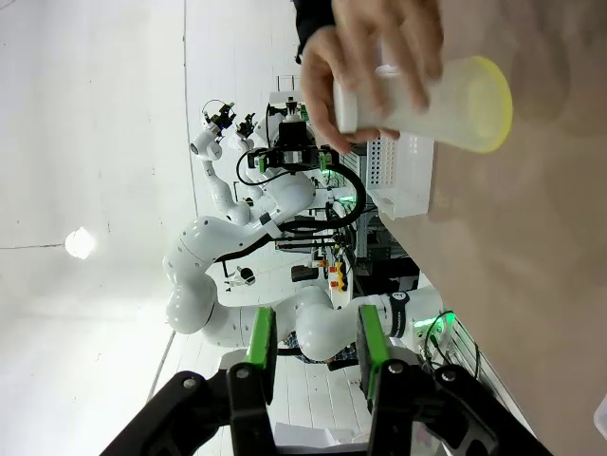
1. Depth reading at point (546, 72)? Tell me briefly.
Roughly 27.6 centimeters.
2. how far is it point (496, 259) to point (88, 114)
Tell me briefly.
Somewhere around 476.2 centimeters.
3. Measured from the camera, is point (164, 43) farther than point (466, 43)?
yep
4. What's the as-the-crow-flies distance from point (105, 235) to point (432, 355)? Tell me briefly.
Estimated: 481.9 centimeters.
